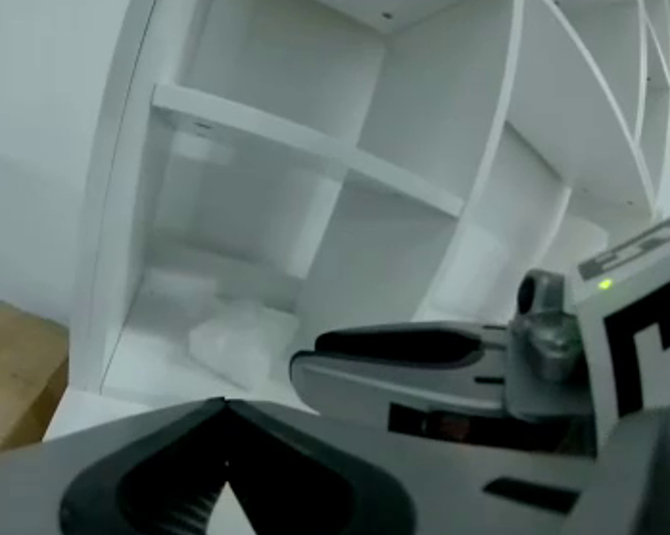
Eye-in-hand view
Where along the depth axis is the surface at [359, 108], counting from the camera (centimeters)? 45.1 centimetres
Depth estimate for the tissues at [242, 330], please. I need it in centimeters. 33.1 centimetres
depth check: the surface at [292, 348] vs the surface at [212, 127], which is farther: the surface at [292, 348]
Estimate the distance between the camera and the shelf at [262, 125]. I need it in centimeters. 16.5 centimetres
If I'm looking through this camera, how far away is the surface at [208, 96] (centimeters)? 14.5 centimetres
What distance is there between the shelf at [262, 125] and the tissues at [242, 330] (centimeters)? 24.4 centimetres
